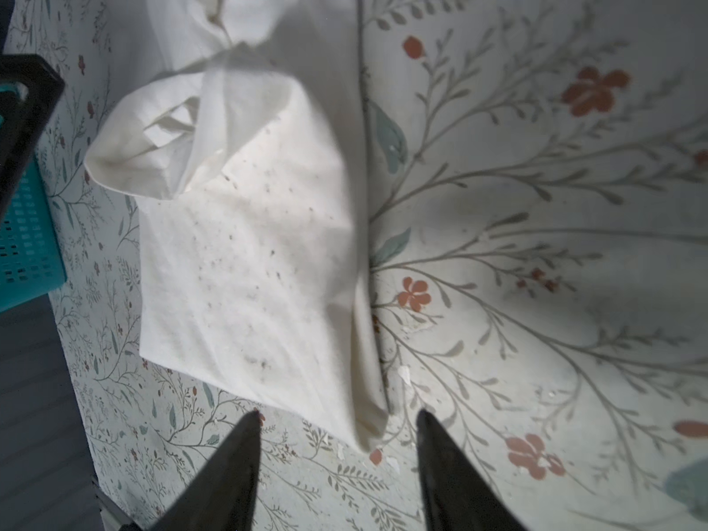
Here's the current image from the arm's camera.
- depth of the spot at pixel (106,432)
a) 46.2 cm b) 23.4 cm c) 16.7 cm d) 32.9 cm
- a
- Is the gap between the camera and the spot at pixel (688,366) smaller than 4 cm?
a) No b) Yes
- a
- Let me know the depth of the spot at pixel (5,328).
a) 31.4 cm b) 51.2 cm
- b
